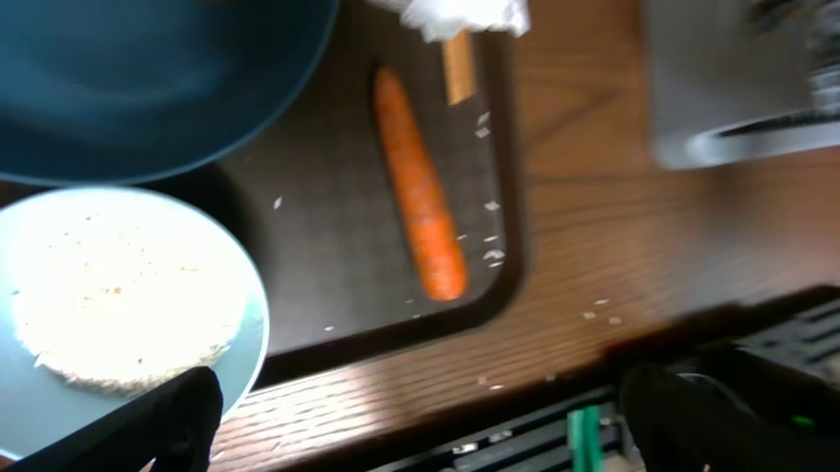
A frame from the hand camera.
How far forward, along the gripper's axis, is the bowl at pixel (47,408) from the tips of the jaws?
(A) 0.065 meters
(B) 0.115 meters
-> A
left/right distance from the fingertips to the bowl at pixel (47,408)
(A) right by 0.168 meters
(B) left by 0.168 meters
-> B
Report the bowl at pixel (47,408)'s offset above or below the gripper's aim line in the tool frame.
(A) down by 0.080 meters
(B) up by 0.080 meters
-> A
Distance the end effector must still advance to come level with the brown serving tray at pixel (295,192)?
(A) 0.150 meters
(B) 0.323 meters
(C) 0.693 meters
(D) 0.070 meters
-> A
